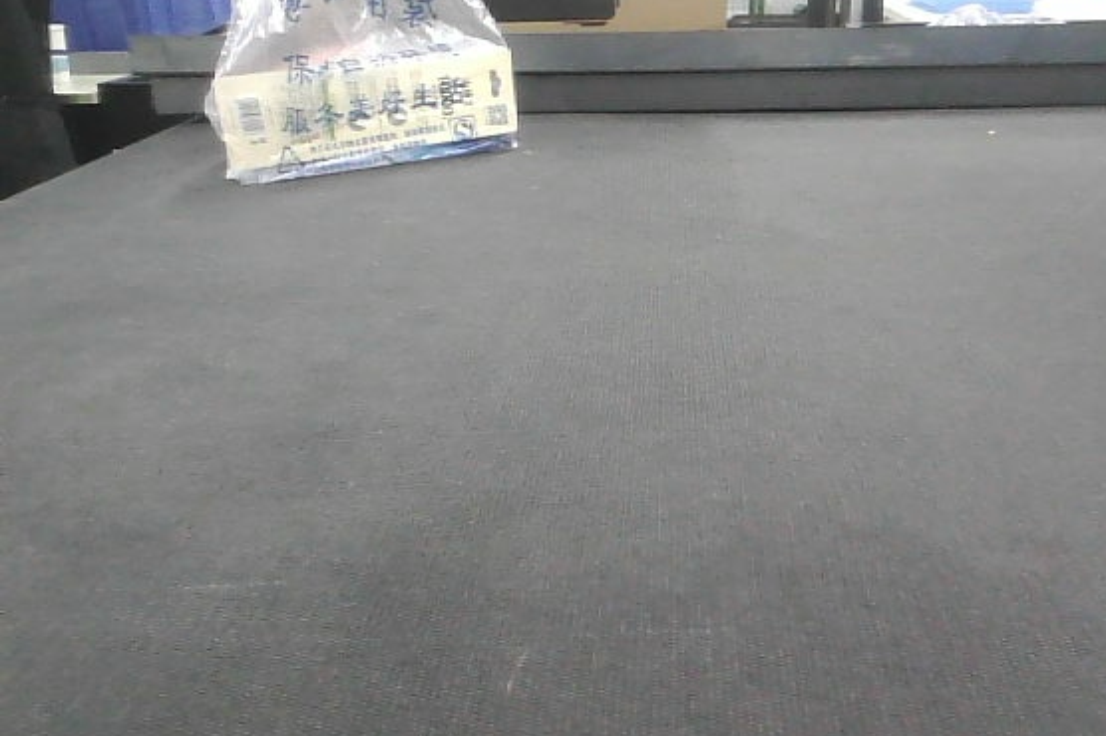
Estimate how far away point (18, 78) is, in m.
1.14
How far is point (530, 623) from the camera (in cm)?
28.7
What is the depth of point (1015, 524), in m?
0.33
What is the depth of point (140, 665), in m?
0.27
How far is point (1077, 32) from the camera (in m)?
0.95
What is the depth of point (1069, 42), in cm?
94.6
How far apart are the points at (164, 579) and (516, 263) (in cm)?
32.2
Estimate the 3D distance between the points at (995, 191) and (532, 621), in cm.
54.7
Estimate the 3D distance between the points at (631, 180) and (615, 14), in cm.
31.8
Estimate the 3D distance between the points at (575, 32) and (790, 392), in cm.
69.5
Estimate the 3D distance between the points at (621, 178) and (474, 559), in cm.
50.1
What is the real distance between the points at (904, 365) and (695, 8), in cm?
66.7
